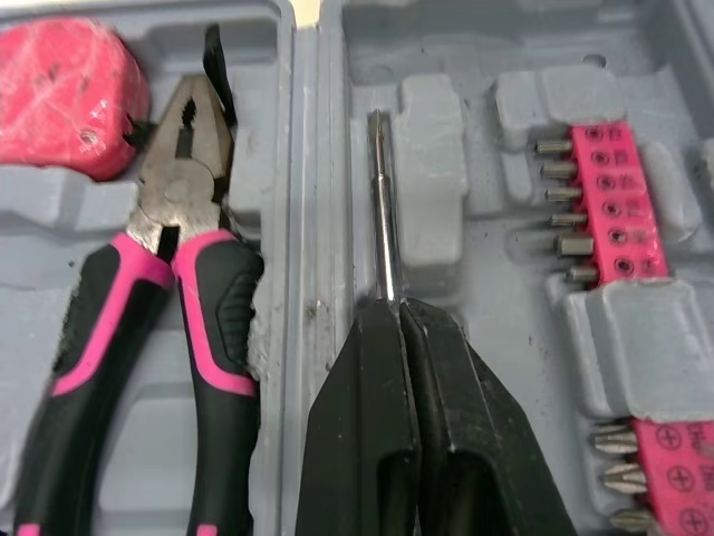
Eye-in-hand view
Input: From the pink tape measure at pixel 67,94, how far is the thin screwdriver shaft at pixel 382,201 in centimeters? A rough figure will do. Digits only.
Output: 10
Input: Going by depth from the camera, is the spot at pixel 179,430 the nearer one relative to the pink tape measure at pixel 67,94?
Output: Yep
Input: I'd like to know the distance between the spot at pixel 316,391 and the pliers at pixel 184,257. Give it in centimeters. A rough figure will do. Digits only.
Output: 5
Input: Compared with the pliers at pixel 184,257, is the spot at pixel 578,38 closer to the camera?
Output: Nope
